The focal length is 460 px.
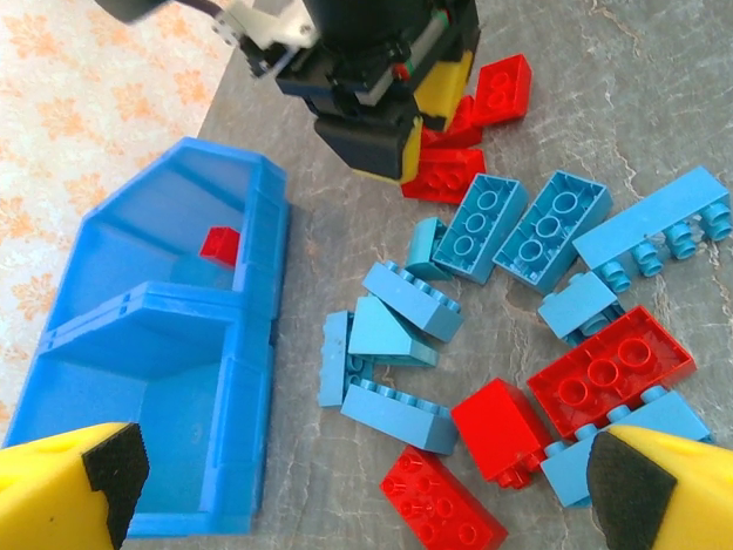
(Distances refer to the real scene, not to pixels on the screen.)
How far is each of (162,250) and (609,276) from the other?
19.37 inches

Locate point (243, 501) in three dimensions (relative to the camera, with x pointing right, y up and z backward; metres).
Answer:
(-0.082, -0.151, -0.304)

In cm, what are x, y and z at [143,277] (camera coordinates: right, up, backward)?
(-25.9, -0.3, -53.2)

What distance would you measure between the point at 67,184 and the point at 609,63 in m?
0.605

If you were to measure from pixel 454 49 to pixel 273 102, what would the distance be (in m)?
0.374

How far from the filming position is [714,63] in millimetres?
253

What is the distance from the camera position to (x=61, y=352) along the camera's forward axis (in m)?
0.418

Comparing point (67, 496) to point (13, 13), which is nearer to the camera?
point (67, 496)

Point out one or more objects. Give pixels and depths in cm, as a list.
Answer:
- red brick (442,501): 23.4 cm

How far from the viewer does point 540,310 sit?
0.751 ft

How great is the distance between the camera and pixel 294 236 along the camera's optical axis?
43.7 cm

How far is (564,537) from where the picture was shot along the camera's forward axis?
21.4cm

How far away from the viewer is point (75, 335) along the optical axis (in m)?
0.385

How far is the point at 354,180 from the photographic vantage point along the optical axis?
0.412m

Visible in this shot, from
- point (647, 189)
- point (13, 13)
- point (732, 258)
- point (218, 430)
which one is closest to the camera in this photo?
point (732, 258)

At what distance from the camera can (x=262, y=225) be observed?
0.396 meters

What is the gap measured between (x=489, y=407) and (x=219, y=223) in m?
0.369

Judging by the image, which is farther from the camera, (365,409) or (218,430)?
(218,430)
